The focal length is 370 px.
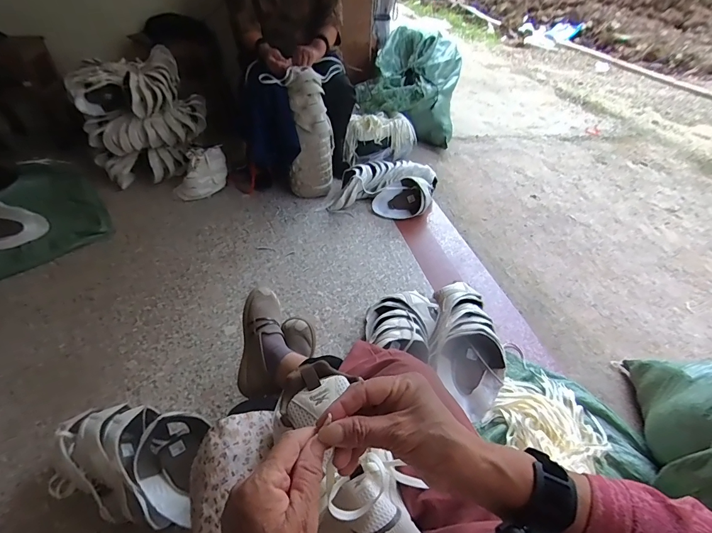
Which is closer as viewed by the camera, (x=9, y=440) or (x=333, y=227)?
(x=9, y=440)

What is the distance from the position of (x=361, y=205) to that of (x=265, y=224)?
0.396m

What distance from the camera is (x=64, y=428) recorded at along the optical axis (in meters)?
0.727

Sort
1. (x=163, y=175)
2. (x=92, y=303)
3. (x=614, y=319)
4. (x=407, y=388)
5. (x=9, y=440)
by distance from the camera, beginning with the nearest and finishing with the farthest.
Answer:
(x=407, y=388) → (x=9, y=440) → (x=92, y=303) → (x=614, y=319) → (x=163, y=175)

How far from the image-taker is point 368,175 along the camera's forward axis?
4.932ft

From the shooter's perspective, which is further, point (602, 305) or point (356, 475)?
point (602, 305)

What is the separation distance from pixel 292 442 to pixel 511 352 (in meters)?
0.885

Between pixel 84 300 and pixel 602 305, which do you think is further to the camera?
pixel 602 305

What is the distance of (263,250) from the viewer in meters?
1.305

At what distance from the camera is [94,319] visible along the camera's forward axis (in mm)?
1058

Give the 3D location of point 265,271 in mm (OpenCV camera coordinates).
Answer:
(-303, 18, 1225)

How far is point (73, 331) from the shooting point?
1.024m

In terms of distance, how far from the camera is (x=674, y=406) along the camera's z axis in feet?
2.732

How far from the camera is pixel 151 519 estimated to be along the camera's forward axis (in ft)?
2.214

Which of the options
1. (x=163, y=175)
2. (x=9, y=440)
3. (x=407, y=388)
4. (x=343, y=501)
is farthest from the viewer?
(x=163, y=175)

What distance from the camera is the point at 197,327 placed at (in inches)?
41.54

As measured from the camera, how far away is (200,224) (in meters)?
1.409

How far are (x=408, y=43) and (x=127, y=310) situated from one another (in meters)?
2.143

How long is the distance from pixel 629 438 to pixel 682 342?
0.581m

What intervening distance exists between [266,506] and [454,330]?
75.4 cm

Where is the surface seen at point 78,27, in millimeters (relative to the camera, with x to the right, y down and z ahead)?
(-1275, -1102, 1693)

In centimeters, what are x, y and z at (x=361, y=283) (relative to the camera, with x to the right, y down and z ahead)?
(1.8, 5.5, 120.6)

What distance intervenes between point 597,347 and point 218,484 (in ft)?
3.797
